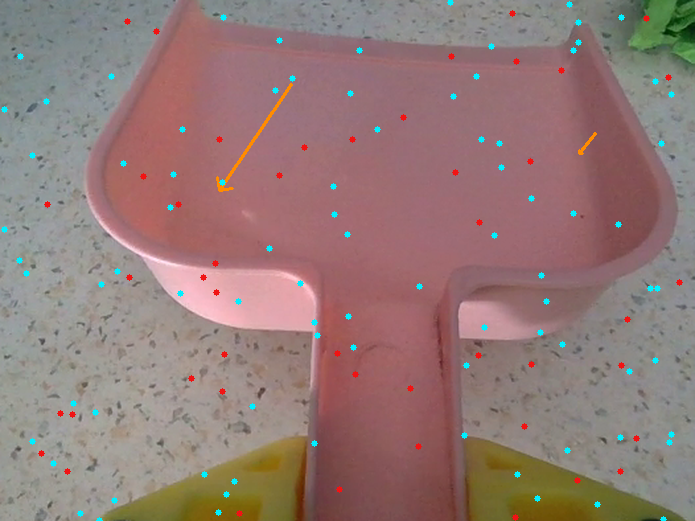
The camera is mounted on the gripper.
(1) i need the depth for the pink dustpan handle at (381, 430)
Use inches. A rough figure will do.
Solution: 3
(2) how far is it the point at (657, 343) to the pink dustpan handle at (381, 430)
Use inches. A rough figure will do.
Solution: 5
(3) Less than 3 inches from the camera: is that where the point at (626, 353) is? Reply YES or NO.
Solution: NO
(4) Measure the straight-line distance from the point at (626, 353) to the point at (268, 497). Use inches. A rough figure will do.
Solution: 5
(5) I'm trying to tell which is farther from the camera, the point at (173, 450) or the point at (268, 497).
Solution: point at (173, 450)
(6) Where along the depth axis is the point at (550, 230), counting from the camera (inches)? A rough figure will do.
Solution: 6
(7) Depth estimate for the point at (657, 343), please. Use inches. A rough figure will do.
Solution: 6
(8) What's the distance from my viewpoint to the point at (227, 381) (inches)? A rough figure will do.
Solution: 6
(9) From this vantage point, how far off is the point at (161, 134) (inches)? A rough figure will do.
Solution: 6
